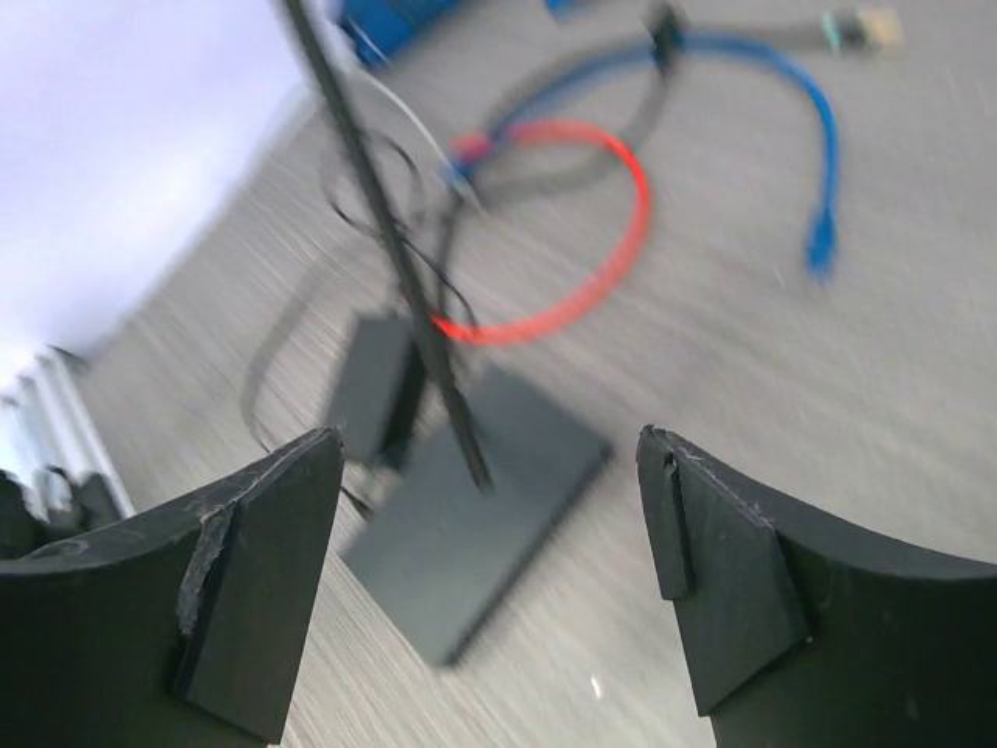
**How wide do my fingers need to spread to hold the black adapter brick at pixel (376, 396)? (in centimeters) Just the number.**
5.9

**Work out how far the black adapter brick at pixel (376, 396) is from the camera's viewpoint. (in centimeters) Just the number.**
40.0

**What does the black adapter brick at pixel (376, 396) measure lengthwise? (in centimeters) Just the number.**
10.1

